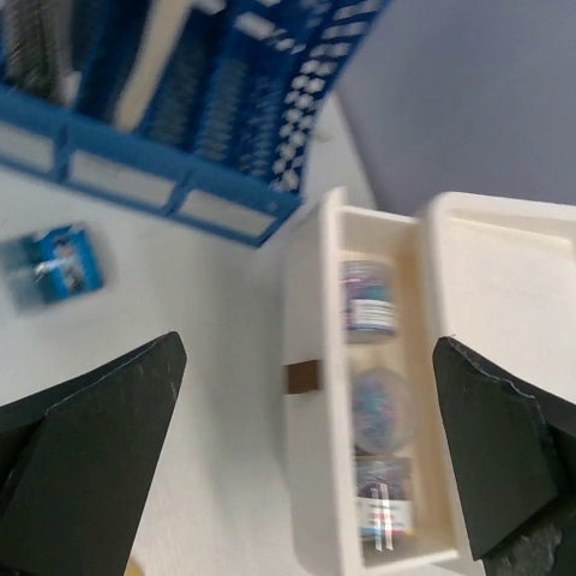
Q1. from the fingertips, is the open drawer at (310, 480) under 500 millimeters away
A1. Yes.

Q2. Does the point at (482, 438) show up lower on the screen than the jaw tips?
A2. Yes.

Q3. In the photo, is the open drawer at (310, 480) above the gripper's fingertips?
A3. No.

